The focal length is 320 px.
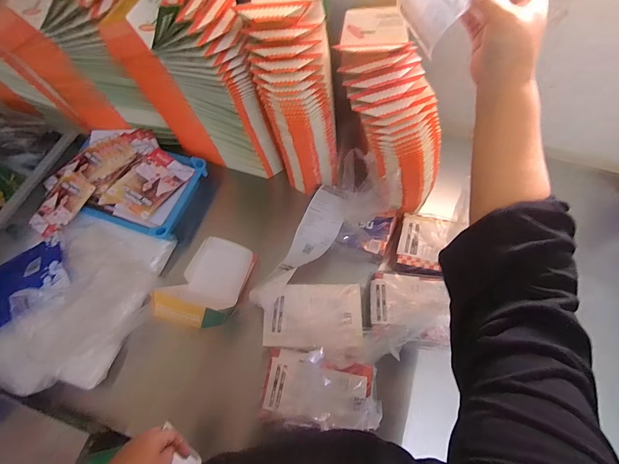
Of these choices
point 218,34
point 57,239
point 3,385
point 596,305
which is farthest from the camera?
point 596,305

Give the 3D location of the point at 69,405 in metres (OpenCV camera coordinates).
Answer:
(-0.438, 0.318, 0.590)

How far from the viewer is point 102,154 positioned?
74.0cm

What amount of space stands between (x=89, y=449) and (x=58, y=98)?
2.331 ft

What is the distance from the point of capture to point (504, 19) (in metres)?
0.30

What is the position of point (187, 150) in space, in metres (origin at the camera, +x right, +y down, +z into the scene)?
(-0.284, -0.191, 0.755)

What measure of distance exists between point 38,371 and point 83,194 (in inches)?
13.73

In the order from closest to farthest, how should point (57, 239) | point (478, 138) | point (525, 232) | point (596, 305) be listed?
point (525, 232), point (478, 138), point (57, 239), point (596, 305)

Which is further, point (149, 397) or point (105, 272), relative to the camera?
point (149, 397)

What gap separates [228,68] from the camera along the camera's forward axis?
494 millimetres

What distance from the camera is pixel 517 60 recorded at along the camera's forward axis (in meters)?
0.31

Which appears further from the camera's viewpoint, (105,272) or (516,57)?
(105,272)

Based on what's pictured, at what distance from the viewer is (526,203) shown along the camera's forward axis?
294 mm

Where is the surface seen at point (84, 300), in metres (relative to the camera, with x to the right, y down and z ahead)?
(-0.383, 0.117, 0.549)

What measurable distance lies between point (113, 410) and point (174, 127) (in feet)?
1.90

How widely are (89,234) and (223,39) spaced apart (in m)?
0.48

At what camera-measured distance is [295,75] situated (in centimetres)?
45.3

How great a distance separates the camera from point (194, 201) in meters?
0.73

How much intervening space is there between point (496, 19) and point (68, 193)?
0.81 meters

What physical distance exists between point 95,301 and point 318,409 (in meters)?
0.42

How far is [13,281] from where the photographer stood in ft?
2.02

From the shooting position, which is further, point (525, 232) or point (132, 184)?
point (132, 184)

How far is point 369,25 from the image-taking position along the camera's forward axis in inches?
19.93
